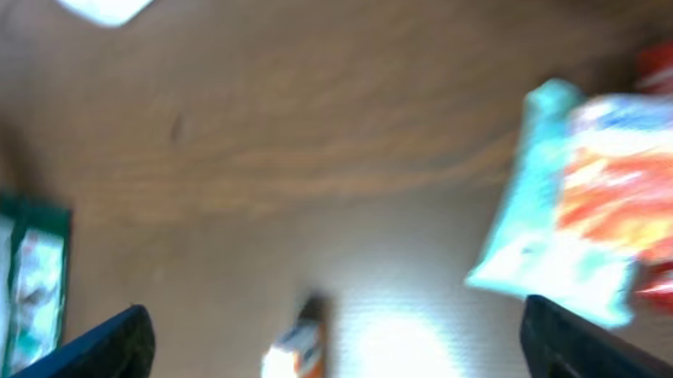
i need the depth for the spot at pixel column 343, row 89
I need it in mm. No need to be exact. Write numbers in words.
three hundred four millimetres
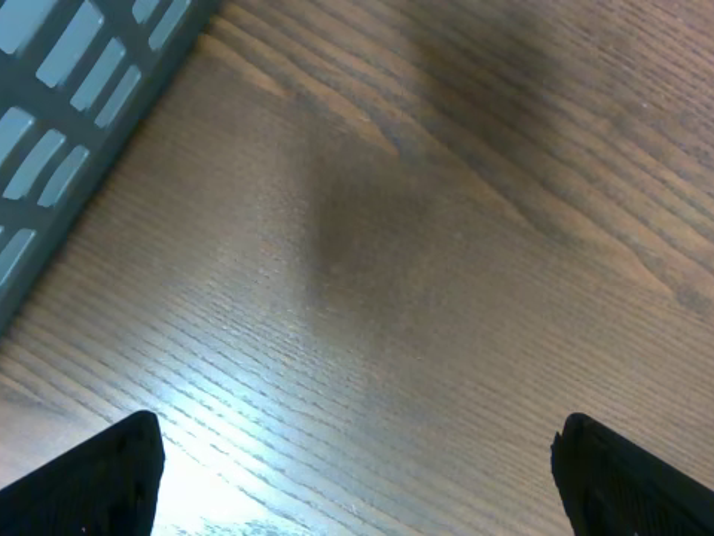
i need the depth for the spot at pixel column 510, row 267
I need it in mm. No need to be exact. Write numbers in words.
two hundred forty-two millimetres
